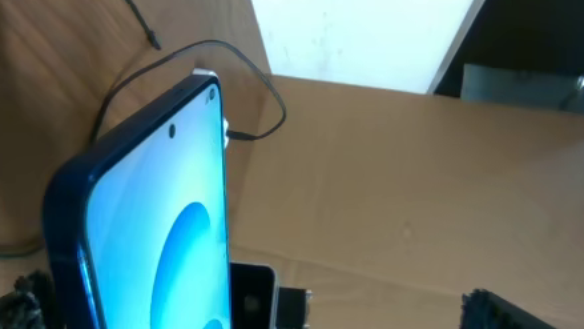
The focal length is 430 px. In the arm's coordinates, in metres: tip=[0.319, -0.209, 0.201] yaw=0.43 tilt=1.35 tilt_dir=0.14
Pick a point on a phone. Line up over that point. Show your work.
Phone: pixel (135, 227)
Spot straight below the gripper: (162, 290)
Gap right in the image ≈ 0.000 m
Gap up in the image ≈ 0.022 m
Image right, in the arm's axes = (cos(yaw), sin(yaw)) = (cos(0.43), sin(0.43)) = (0.909, 0.417)
Image up, in the arm's axes = (-sin(yaw), cos(yaw)) = (-0.417, 0.909)
Move = gap right × image right + gap up × image up = 0.000 × (0.909, 0.417) + 0.022 × (-0.417, 0.909) = (-0.009, 0.020) m
New position = tip + move = (0.319, -0.209) + (-0.009, 0.020) = (0.310, -0.189) m
Length of the move = √((-0.009)² + 0.020²) = 0.022 m
Already lined up (within 0.02 m)? 0.022 ≥ 0.02, so no
